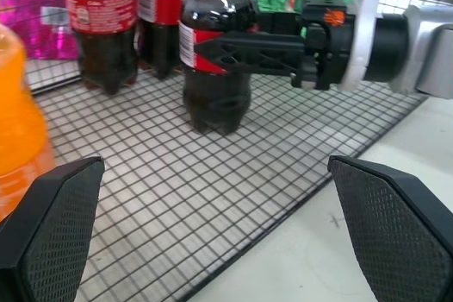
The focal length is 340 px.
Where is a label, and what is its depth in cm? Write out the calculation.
Pixel: (93, 15)
Edge pixels: (69, 14), (136, 12)
Span in pixels = sqrt((136 - 69)**2 + (14 - 12)**2) = 67 px
Real span ~ 5.9 cm
Depth = focal length * real span / span in pixels = 340 * 5.9 / 67 = 29.9 cm
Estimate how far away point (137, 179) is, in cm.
26.3
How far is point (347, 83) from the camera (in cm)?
23.2
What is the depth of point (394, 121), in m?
0.335
